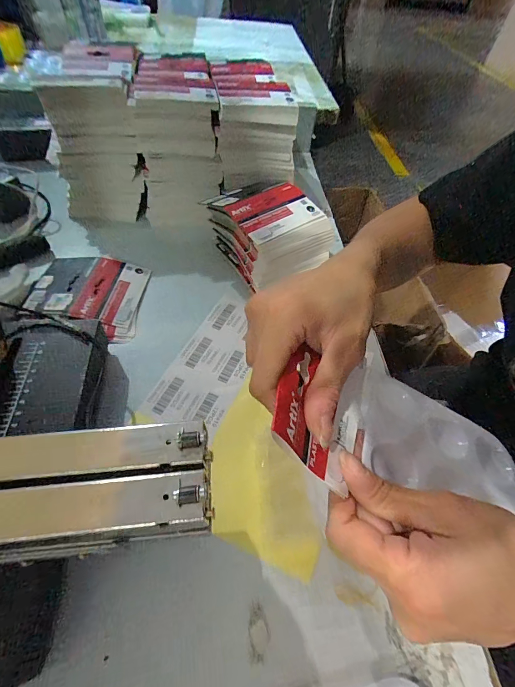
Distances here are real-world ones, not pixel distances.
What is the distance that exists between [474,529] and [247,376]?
23.4 cm

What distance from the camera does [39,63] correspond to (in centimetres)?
64.5

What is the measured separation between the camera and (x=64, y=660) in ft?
0.691

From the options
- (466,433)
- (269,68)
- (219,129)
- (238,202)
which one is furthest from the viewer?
(269,68)

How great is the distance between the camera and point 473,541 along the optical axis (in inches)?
5.55

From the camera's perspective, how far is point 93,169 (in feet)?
1.479

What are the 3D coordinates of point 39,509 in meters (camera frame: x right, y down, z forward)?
(-0.113, 0.086, 0.168)

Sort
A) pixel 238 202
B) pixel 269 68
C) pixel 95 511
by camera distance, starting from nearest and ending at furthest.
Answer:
pixel 95 511
pixel 238 202
pixel 269 68

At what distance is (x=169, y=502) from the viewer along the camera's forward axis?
16.9 cm

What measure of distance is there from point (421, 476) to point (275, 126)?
0.433 m

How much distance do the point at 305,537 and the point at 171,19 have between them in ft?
4.708

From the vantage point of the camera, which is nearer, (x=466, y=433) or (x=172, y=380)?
(x=466, y=433)

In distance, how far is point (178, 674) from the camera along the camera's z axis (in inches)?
8.41

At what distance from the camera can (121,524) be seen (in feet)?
0.541

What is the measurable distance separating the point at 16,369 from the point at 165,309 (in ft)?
0.553

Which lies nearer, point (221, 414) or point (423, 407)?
point (423, 407)

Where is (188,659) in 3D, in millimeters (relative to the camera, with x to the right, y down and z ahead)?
(-46, 212, 219)

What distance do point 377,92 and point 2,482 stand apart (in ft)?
2.889

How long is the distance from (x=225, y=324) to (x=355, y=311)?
0.229 m

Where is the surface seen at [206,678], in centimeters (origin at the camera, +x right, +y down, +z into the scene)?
(-3.3, 21.9, 21.4)

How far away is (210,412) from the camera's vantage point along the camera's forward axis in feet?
1.062

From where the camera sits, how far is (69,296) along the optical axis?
0.382 meters

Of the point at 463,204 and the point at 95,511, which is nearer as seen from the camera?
the point at 95,511
